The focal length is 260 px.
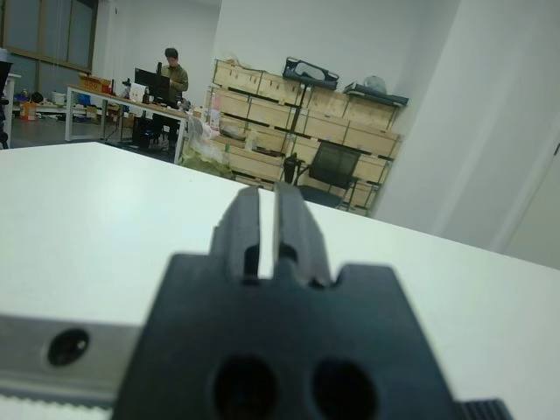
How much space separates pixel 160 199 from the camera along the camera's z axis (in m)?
0.43

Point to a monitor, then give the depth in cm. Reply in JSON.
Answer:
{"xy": [148, 83], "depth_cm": 331.5}

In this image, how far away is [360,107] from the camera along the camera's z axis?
2.81 m

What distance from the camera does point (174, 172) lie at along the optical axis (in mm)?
588

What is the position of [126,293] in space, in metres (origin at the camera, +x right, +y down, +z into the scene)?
(-0.121, 0.070, 0.221)

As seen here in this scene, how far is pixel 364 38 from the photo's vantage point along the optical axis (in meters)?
2.94

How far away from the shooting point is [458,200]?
8.369 feet

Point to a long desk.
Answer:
(131, 103)

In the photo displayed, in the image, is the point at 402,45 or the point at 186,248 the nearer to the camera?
the point at 186,248

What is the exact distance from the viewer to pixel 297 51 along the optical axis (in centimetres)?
305.4

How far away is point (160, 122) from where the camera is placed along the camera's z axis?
3.58 meters

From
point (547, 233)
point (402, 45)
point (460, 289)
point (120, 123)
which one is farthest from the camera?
point (120, 123)

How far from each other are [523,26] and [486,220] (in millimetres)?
1766

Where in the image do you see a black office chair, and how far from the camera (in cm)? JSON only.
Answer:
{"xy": [328, 171], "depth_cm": 256.6}

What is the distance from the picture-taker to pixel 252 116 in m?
2.89

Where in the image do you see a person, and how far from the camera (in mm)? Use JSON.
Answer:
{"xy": [172, 74], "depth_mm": 3422}

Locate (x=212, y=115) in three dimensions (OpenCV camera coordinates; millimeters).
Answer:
(-573, -1013, 2702)

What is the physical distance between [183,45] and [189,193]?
160.92 inches

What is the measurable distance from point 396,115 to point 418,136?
46.1 centimetres

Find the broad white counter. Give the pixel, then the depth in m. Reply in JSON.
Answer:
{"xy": [79, 201], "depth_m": 0.354}

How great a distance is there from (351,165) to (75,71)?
466.9 cm

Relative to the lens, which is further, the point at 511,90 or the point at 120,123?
the point at 120,123
